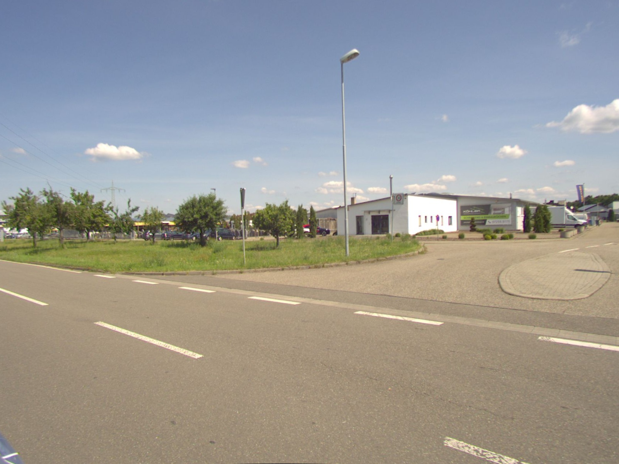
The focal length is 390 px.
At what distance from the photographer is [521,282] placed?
10106 mm

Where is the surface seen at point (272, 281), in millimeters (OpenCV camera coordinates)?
(-1183, 1504, 12014)

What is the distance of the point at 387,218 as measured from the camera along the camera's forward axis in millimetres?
53774

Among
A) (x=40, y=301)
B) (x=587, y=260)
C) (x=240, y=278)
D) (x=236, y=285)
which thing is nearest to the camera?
(x=40, y=301)

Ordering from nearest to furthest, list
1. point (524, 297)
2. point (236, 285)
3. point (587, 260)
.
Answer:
point (524, 297) < point (236, 285) < point (587, 260)

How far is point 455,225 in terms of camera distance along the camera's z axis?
58.5 metres

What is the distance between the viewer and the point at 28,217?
35669 mm

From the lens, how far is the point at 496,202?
55756mm

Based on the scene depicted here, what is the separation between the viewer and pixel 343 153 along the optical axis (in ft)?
52.3

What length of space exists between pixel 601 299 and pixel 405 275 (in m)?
4.92

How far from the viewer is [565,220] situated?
5850 cm

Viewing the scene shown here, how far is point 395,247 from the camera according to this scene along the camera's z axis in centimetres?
2026

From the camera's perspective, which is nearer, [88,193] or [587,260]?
[587,260]

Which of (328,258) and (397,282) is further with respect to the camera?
(328,258)

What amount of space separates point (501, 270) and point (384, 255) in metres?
4.96

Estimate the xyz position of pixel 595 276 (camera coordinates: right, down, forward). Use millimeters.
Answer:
(7382, 1126, 10501)

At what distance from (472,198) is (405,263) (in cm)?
4725

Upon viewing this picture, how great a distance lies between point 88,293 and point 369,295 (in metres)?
7.56

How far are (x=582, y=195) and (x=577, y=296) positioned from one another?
225ft

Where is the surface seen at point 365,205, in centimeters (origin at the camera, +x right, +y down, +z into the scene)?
(682, -319, 4766)

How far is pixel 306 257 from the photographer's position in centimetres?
1739

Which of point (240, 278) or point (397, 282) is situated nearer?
point (397, 282)

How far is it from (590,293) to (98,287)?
41.8 ft
